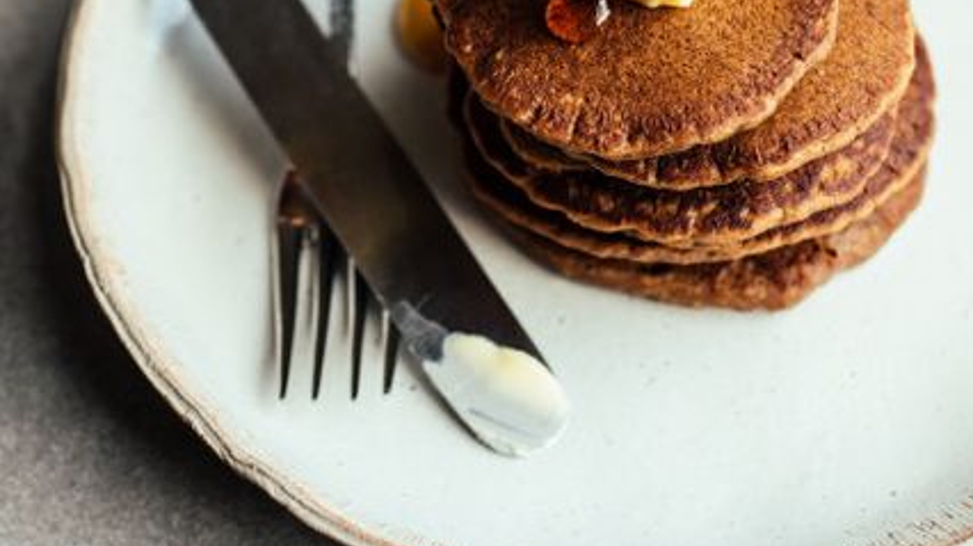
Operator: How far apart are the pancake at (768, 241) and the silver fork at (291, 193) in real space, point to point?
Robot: 10.6cm
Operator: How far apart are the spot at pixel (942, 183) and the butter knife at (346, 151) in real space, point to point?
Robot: 13.2cm
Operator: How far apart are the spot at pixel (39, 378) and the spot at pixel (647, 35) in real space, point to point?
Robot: 14.9cm
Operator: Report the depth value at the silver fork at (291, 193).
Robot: 53.3cm
